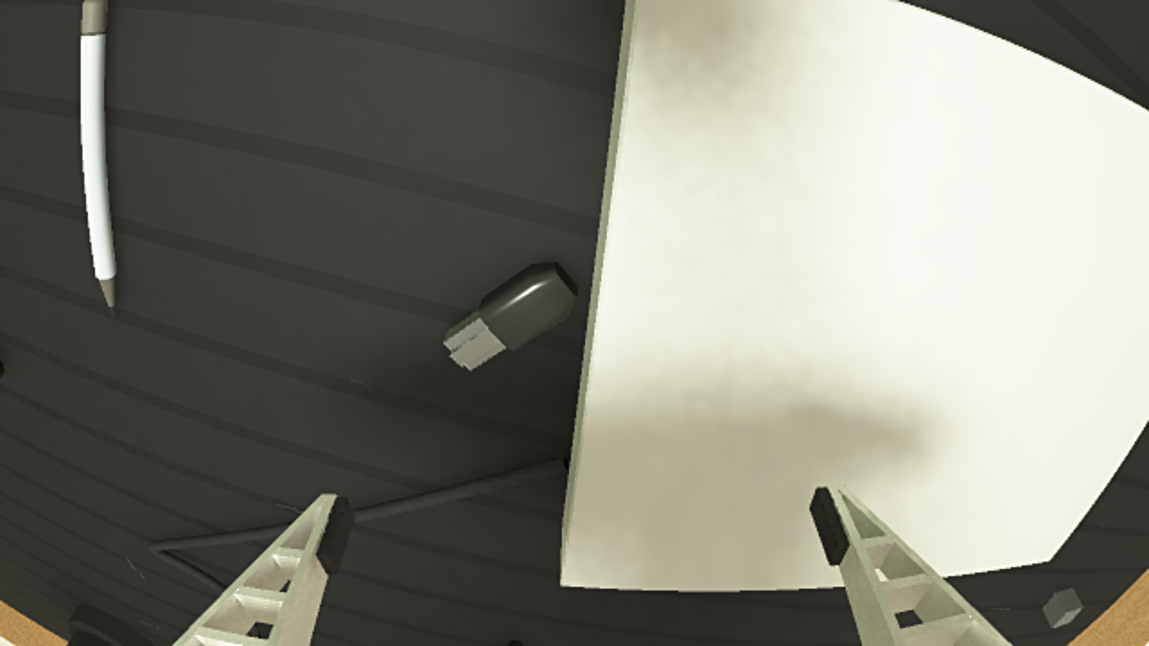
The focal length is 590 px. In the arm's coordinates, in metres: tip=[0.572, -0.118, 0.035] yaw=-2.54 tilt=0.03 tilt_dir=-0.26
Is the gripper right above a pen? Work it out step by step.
Pen: pixel (96, 144)
Where the gripper would land: (583, 318)
Offset right in the picture ≈ -0.147 m
Offset up in the picture ≈ 0.068 m
Picture right, in the arm's axes = (cos(yaw), sin(yaw)) = (cos(-2.54), sin(-2.54)) = (-0.824, -0.566)
Picture up, in the arm's axes = (-sin(yaw), cos(yaw)) = (0.566, -0.824)
Move = offset right × picture right + offset up × picture up = -0.147 × (-0.824, -0.566) + 0.068 × (0.566, -0.824) = (0.160, 0.027) m
Target = tip + move = (0.572, -0.118) + (0.160, 0.027) = (0.732, -0.091) m
Length of the move = √(0.160² + 0.027²) = 0.162 m
Lined up (within 0.02 m)? 0.162 ≥ 0.02, so no
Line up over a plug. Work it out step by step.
Plug: pixel (514, 314)
Where the gripper would land: (583, 318)
Offset right in the picture ≈ -0.017 m
Offset up in the picture ≈ 0.008 m
Picture right, in the arm's axes = (cos(yaw), sin(yaw)) = (cos(-2.54), sin(-2.54)) = (-0.824, -0.566)
Picture up, in the arm's axes = (-sin(yaw), cos(yaw)) = (0.566, -0.824)
Move = offset right × picture right + offset up × picture up = -0.017 × (-0.824, -0.566) + 0.008 × (0.566, -0.824) = (0.019, 0.003) m
Target = tip + move = (0.572, -0.118) + (0.019, 0.003) = (0.591, -0.115) m
Length of the move = √(0.019² + 0.003²) = 0.019 m
Lined up to begin with (within 0.02 m)? 0.019 < 0.02, so yes
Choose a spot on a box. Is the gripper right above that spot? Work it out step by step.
Box: pixel (851, 296)
Where the gripper would land: (583, 318)
Offset right in the picture ≈ 0.065 m
Offset up in the picture ≈ 0.022 m
Picture right, in the arm's axes = (cos(yaw), sin(yaw)) = (cos(-2.54), sin(-2.54)) = (-0.824, -0.566)
Picture up, in the arm's axes = (-sin(yaw), cos(yaw)) = (0.566, -0.824)
Move = offset right × picture right + offset up × picture up = 0.065 × (-0.824, -0.566) + 0.022 × (0.566, -0.824) = (-0.041, -0.055) m
Target = tip + move = (0.572, -0.118) + (-0.041, -0.055) = (0.531, -0.173) m
Length of the move = √((-0.041)² + (-0.055)²) = 0.069 m
Lined up (within 0.02 m)? 0.069 ≥ 0.02, so no
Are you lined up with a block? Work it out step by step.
Block: pixel (1061, 607)
Where the gripper would land: (583, 318)
Offset right in the picture ≈ 0.306 m
Offset up in the picture ≈ -0.212 m
Picture right, in the arm's axes = (cos(yaw), sin(yaw)) = (cos(-2.54), sin(-2.54)) = (-0.824, -0.566)
Picture up, in the arm's axes = (-sin(yaw), cos(yaw)) = (0.566, -0.824)
Move = offset right × picture right + offset up × picture up = 0.306 × (-0.824, -0.566) + (-0.212) × (0.566, -0.824) = (-0.372, 0.001) m
Target = tip + move = (0.572, -0.118) + (-0.372, 0.001) = (0.200, -0.117) m
Length of the move = √((-0.372)² + 0.001²) = 0.372 m
Lined up (within 0.02 m)? 0.372 ≥ 0.02, so no
